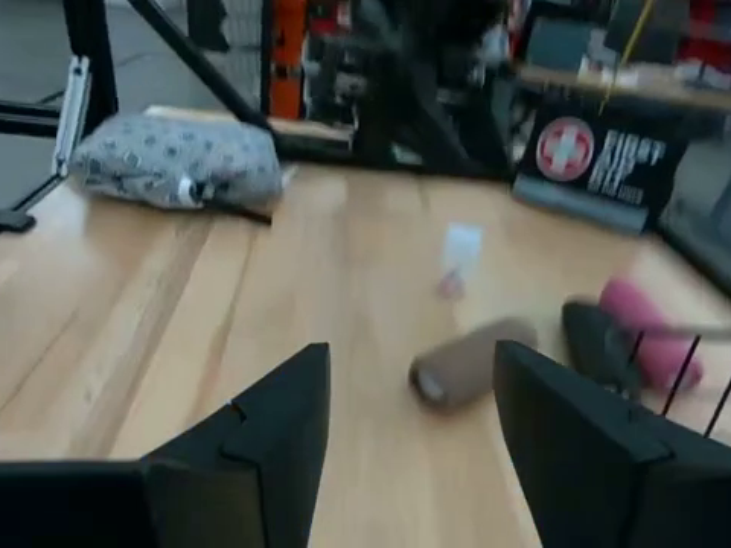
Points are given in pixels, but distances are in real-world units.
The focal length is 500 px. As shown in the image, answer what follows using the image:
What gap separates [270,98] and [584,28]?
4.993 ft

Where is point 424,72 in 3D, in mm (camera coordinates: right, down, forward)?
(37, -128, 313)

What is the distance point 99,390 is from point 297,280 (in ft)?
0.607

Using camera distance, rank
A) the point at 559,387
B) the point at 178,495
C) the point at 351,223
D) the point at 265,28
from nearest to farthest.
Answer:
the point at 178,495 < the point at 559,387 < the point at 351,223 < the point at 265,28

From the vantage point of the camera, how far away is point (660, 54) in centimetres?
275.5

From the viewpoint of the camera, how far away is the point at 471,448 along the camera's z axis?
315mm

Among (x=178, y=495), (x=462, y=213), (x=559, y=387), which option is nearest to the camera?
(x=178, y=495)

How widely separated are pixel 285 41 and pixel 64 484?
2.710m

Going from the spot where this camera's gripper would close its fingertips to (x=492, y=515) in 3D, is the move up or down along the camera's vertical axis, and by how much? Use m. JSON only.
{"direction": "down", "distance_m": 0.118}

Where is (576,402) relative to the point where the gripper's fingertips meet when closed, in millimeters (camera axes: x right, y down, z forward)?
(22, 0, -35)

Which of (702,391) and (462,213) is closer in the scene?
(702,391)

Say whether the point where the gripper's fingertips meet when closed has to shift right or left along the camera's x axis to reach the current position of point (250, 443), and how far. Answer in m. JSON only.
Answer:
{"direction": "left", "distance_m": 0.025}

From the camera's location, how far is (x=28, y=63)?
345.0cm

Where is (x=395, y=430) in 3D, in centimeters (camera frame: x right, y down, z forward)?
(1.9, 10.2, 32.0)

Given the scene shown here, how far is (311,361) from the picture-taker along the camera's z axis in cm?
9.2

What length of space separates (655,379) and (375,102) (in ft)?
0.964

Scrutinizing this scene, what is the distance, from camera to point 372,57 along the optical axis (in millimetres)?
312

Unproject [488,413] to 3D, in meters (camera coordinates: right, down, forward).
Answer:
(0.085, 0.097, 0.341)

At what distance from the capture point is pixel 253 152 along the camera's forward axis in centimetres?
53.7

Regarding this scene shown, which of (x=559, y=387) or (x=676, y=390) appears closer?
(x=559, y=387)

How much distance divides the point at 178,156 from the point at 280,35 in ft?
7.245

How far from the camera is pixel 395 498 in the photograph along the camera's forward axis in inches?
10.97

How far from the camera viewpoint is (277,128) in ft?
2.409

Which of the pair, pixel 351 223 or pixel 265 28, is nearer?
pixel 351 223

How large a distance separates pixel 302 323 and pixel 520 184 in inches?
15.56

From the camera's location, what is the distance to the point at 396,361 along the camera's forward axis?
37.4 centimetres

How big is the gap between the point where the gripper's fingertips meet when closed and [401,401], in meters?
0.242
